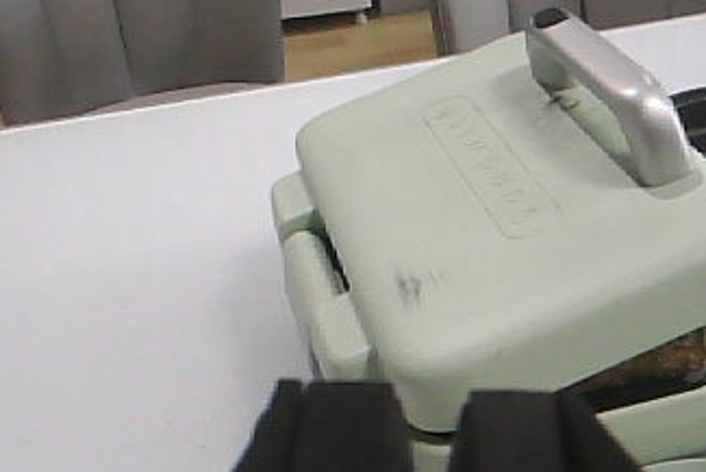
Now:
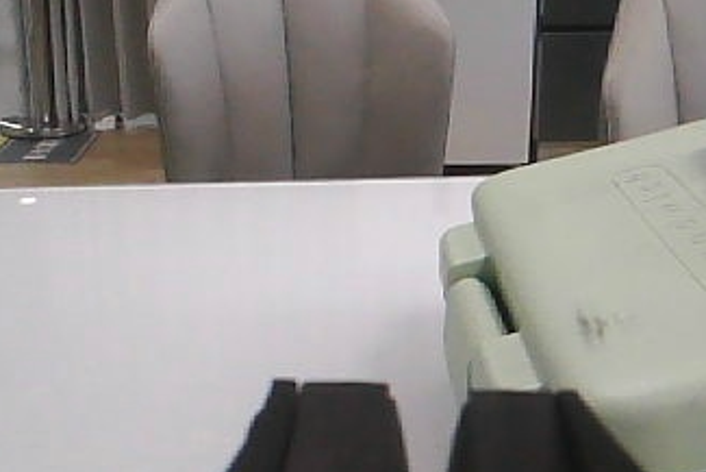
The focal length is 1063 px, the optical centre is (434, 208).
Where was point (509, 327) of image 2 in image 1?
[343, 282]
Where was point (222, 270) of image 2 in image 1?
[65, 226]
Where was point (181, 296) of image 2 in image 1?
[27, 262]
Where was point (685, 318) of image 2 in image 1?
[489, 269]
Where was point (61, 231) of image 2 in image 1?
out of view
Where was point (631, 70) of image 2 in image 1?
out of view
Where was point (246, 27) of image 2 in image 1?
out of view
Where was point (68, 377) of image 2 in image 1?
out of view
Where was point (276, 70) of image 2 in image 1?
out of view
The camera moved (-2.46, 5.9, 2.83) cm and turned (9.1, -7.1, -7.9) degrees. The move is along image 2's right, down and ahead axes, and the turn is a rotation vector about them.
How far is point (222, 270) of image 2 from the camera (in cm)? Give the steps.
Same point in image 1: (65, 226)
Lens distortion: small
With the camera's turn undone = (65, 226) rotated by (-9.1, 7.1, 7.9) degrees = (193, 352)
Parallax in y = 352 - 270 = 82 px
Pixels from centre = 352 - 208 = 144 px
Depth = (focal length × move down - pixels from centre × move ahead) / parallax = (1063 × 5.9 - 144 × 2.83) / 82 = (6271.7 - 407.52) / 82 = 5864.18 / 82 = 71.5 cm
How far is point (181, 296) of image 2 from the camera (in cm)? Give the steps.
Same point in image 1: (27, 262)
Lens distortion: small
With the camera's turn undone = (27, 262) rotated by (-9.1, 7.1, 7.9) degrees = (152, 381)
Parallax in y = 381 - 296 = 85 px
Pixels from centre = 381 - 208 = 173 px
Depth = (focal length × move down - pixels from centre × move ahead) / parallax = (1063 × 5.9 - 173 × 2.83) / 85 = (6271.7 - 489.59) / 85 = 5782.11 / 85 = 68.0 cm
